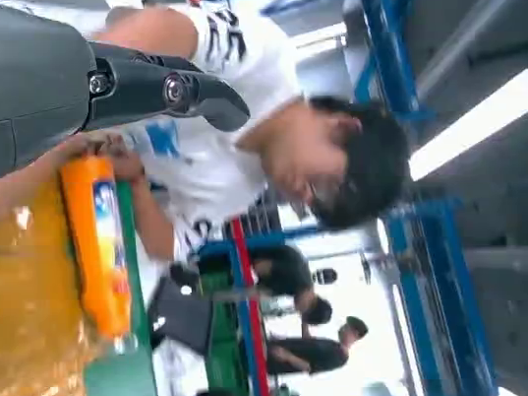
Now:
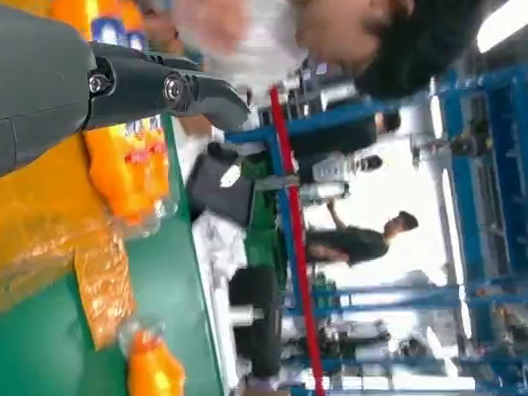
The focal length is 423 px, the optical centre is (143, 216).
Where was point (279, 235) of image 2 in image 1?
[240, 348]
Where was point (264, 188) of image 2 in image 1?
[224, 301]
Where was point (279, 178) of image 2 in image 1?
[239, 290]
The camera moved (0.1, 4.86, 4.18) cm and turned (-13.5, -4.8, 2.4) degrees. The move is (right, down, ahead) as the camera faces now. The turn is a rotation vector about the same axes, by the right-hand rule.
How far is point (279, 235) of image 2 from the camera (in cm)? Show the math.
In image 1: (240, 348)
Lens distortion: small
With the camera's turn undone = (240, 348) rotated by (13.5, 4.8, -2.4) degrees = (277, 241)
Shift in y = 241 - 235 = 6 px, too small to triangulate
Estimated depth: about 243.4 cm
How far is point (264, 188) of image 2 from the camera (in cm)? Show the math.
In image 1: (224, 301)
Lens distortion: small
With the camera's turn undone = (224, 301) rotated by (13.5, 4.8, -2.4) degrees = (261, 197)
Shift in y = 197 - 188 = 9 px, too small to triangulate
Estimated depth: about 239.7 cm
